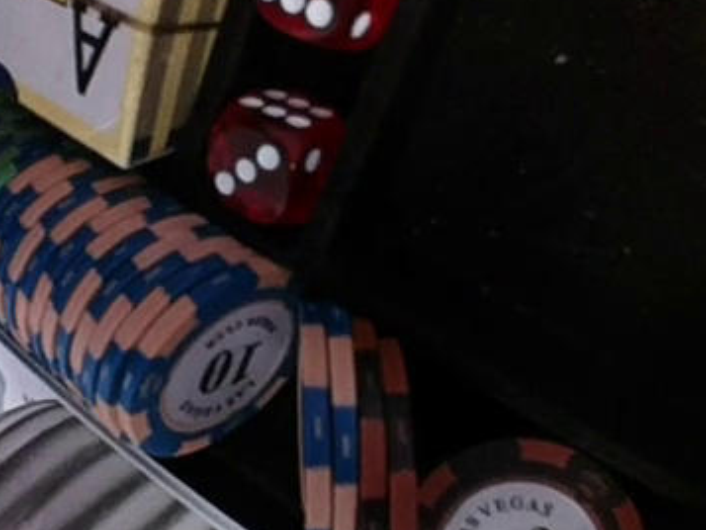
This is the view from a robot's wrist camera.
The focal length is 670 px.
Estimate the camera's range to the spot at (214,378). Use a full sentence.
The spot at (214,378) lies at roughly 10.1 centimetres from the camera.
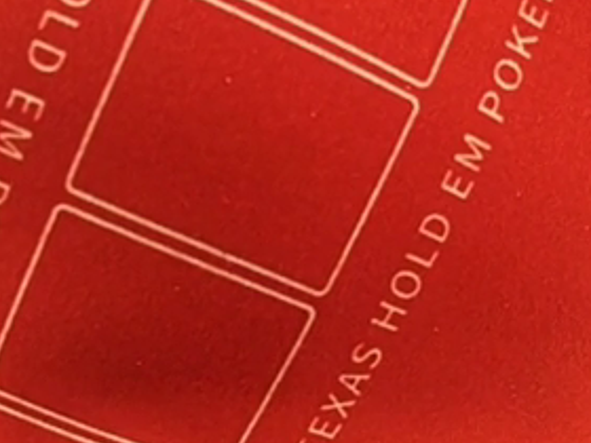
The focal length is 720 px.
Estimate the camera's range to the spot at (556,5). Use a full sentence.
The spot at (556,5) lies at roughly 11.3 centimetres from the camera.
